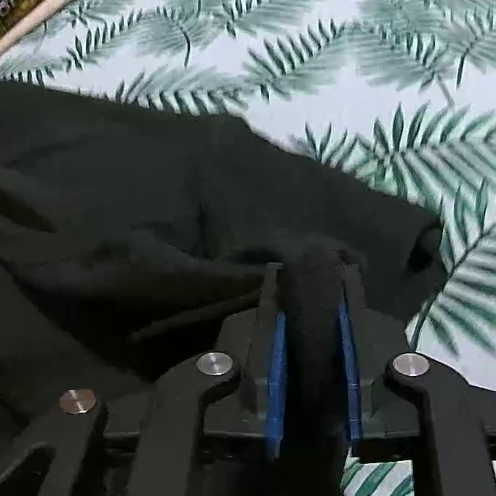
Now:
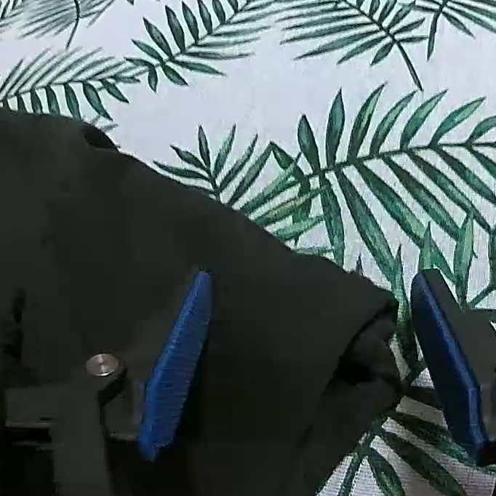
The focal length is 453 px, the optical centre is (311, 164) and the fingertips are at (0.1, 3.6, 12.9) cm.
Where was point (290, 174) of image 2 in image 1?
[371, 155]
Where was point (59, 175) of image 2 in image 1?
[218, 143]
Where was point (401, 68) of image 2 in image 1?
[440, 91]
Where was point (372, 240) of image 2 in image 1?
[424, 193]
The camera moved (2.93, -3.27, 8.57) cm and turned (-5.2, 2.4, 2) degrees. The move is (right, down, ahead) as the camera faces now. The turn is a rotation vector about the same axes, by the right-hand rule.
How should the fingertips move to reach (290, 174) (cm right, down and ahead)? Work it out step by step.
Same point in image 1: (371, 155)
Lens distortion: small
With the camera's turn undone = (371, 155) rotated by (5.2, -2.4, -2) degrees = (351, 112)
Disparity in y = 112 - 174 = -62 px
Pixels from centre = 112 - 164 = -52 px
Depth = (focal length * move down - pixels from centre * move ahead) / disparity = (453 * (-3.27) - (-52) * 8.57) / (-62) = (-1481.31 - (-445.64)) / (-62) = -1035.67 / (-62) = 16.7 cm
Right of the camera = (x - centre x) * depth / focal length = (290 - 311) * 16.7 / 453 = -0.8 cm
Down from the camera = (y - centre y) * depth / focal length = (174 - 164) * 16.7 / 453 = 0.4 cm
From the fingertips = (right, down, depth) - fingertips = (-0.8, 0.4, 16.7) - (0.1, 3.6, 12.9) = (-0.9, -3.2, 3.8) cm
Between the fingers? no
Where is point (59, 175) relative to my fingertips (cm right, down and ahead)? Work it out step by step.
Same point in image 1: (218, 143)
Lens distortion: too large to triangulate
Depth by eye: about 15.5 cm
Right of the camera: about -9.7 cm
Down from the camera: about 0.4 cm
From the fingertips = (right, down, depth) - fingertips = (-9.7, 0.4, 15.5) - (0.1, 3.6, 12.9) = (-9.8, -3.2, 2.6) cm
Between the fingers? no
